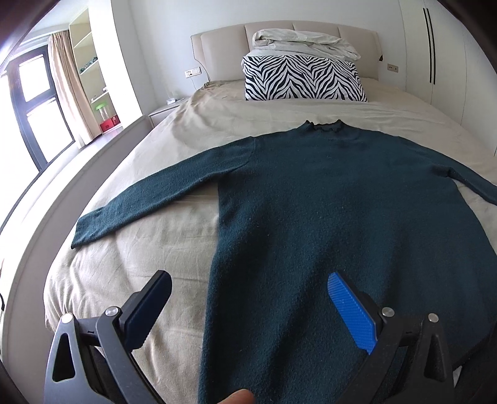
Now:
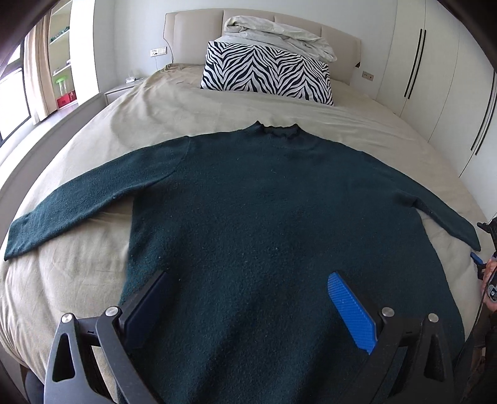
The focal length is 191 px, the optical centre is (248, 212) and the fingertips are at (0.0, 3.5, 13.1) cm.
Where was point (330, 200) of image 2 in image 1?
[377, 174]
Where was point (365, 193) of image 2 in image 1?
[404, 167]
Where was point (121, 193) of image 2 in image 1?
[205, 179]
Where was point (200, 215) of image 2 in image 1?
[278, 189]
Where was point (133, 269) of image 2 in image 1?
[226, 231]
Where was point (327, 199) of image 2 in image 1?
[375, 173]
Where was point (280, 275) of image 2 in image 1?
[348, 225]
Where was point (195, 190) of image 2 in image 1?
[269, 173]
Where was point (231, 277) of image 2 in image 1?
[310, 230]
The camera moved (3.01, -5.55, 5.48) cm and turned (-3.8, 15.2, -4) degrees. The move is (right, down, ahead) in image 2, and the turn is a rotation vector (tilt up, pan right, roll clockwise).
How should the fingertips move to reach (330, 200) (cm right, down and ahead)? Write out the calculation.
In image 1: (377, 174)
Lens distortion: too large to triangulate
Estimated depth: about 26.3 cm
Right of the camera: about 12.1 cm
Down from the camera: about -1.8 cm
Offset = (right, down, depth) - fingertips = (12.1, -1.8, 26.3) - (0.0, 3.5, 13.1) = (12.1, -5.3, 13.2) cm
Is that point where the fingertips would close? no
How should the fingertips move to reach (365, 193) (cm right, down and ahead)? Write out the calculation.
In image 1: (404, 167)
Lens distortion: too large to triangulate
Estimated depth: about 28.5 cm
Right of the camera: about 20.4 cm
Down from the camera: about -3.4 cm
Offset = (right, down, depth) - fingertips = (20.4, -3.4, 28.5) - (0.0, 3.5, 13.1) = (20.4, -6.9, 15.4) cm
Is that point where the fingertips would close? no
